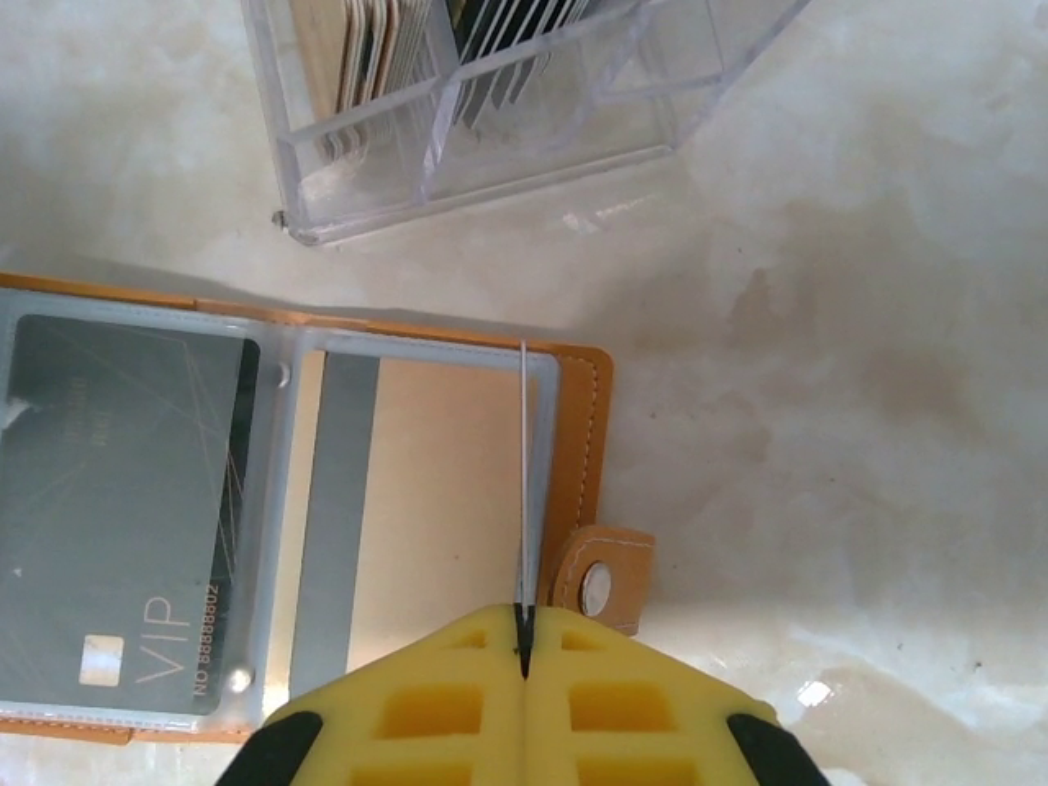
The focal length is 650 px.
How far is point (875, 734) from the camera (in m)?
0.145
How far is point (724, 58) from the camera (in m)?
0.154
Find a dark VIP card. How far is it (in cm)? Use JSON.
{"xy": [128, 418], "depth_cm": 14.8}
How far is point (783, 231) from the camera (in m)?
0.151
